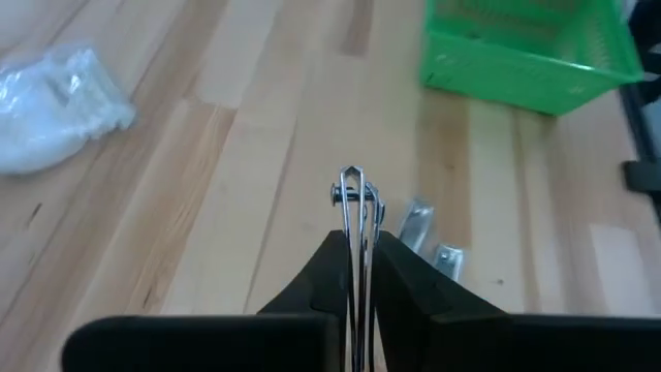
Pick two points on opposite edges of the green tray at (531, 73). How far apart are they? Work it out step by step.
Actual size ≈ 14.7 cm
Edges: (422, 57), (637, 57)
Size in the image = 637 − 422 = 215 px
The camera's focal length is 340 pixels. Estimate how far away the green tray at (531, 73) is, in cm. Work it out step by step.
Depth = focal length × actual size ÷ size in the image = 340 × 14.7 ÷ 215 = 23.2 cm
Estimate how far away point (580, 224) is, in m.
0.236
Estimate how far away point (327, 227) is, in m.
0.216
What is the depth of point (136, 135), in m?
0.231
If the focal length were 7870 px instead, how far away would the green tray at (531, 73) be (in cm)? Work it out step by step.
Depth = focal length × actual size ÷ size in the image = 7870 × 14.7 ÷ 215 = 538.1 cm
